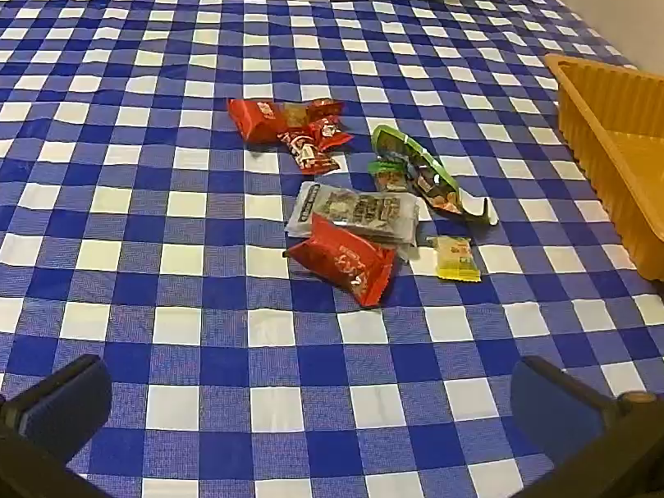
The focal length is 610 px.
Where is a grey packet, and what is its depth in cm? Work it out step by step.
Location: (356, 213)
Edge pixels: (293, 208), (418, 222)
Size in the image = √((418 - 293)² + (222 - 208)²) = 126 px
Physical size ≈ 8.6 cm
Distance = focal length · physical size / size in the image = 610 · 8.6 / 126 = 41.6 cm
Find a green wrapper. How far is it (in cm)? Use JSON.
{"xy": [420, 168], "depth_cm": 45.1}
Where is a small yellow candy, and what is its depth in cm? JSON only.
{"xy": [458, 258], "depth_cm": 39.8}
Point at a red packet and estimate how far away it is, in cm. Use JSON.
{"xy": [345, 262], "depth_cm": 36.7}
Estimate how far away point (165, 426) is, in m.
0.29
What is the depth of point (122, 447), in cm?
27.7
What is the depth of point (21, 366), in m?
0.30
